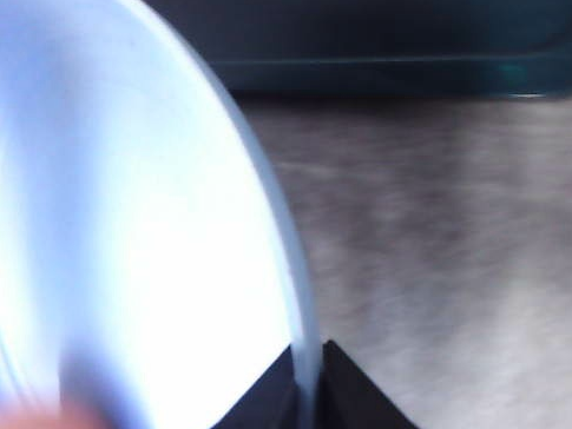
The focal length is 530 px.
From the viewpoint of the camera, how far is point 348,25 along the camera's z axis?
16.3cm

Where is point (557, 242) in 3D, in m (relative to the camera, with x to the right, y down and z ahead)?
(0.070, 0.007, 0.135)

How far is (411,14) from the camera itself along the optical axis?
151mm

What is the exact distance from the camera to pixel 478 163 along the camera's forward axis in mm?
146

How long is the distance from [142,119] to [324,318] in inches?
3.42

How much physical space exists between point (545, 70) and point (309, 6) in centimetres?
7.6

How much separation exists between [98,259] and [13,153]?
53 millimetres

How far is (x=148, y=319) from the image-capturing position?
16.2 centimetres

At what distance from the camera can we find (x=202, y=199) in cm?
13.7

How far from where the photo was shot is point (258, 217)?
0.09 meters

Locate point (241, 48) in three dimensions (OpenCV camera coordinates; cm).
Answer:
(-1.6, -5.8, 18.9)

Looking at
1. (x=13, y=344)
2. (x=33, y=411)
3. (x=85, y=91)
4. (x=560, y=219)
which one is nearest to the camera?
(x=560, y=219)

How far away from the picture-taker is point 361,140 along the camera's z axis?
16.8cm

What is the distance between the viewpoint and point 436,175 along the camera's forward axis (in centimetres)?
15.4

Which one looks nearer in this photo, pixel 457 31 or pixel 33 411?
pixel 457 31

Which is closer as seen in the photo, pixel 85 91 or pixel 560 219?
pixel 560 219

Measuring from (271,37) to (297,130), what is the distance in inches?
1.25

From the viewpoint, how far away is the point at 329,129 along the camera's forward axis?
6.88 inches

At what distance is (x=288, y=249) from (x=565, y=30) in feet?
0.29

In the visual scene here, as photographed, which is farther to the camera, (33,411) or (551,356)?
(33,411)

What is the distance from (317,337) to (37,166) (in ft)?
0.44

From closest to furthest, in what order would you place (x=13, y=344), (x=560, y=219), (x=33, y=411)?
(x=560, y=219) < (x=33, y=411) < (x=13, y=344)

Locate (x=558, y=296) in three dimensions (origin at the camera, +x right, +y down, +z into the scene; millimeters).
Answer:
(71, 21, 136)
